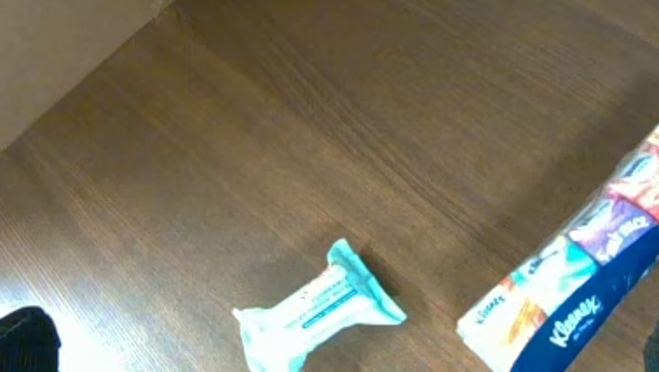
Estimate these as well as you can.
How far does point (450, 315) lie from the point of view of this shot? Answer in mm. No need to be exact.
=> 470 millimetres
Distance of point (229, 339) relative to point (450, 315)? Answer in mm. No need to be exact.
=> 187 millimetres
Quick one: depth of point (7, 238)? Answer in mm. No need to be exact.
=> 578 millimetres
